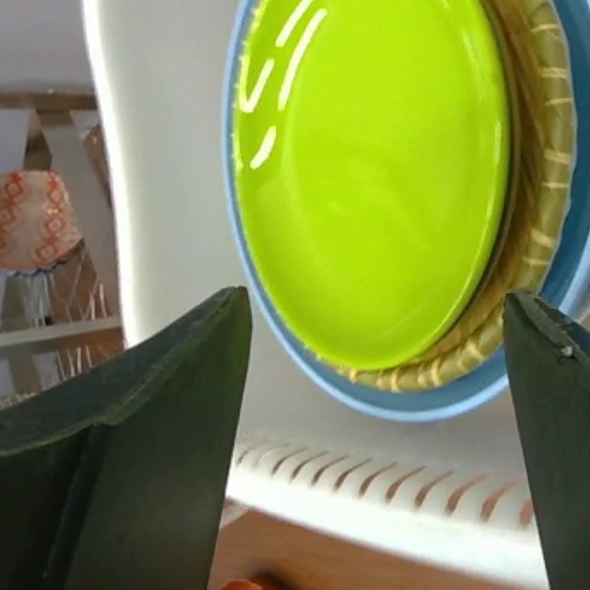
Operator: If the camera were level and pointing due north, would the white plastic bin at (161, 2) be toward the east or west?
Robot: West
Operator: Bucketing x into two bins where bin 0 is the left half, which does the part of the white plastic bin at (161, 2) fall in, column 0 or column 1?
Robot: Column 0
